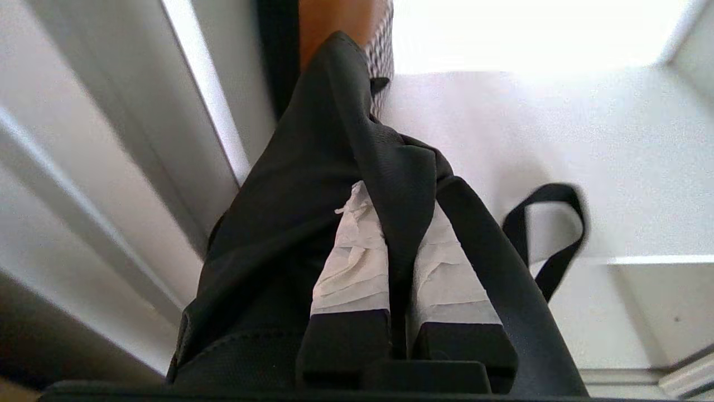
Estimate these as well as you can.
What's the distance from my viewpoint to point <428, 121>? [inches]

28.9

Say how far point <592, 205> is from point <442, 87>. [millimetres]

403

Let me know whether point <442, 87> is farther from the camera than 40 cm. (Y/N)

Y

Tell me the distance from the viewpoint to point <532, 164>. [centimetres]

62.4

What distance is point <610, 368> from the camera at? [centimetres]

79.9

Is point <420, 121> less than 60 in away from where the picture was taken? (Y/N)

Y

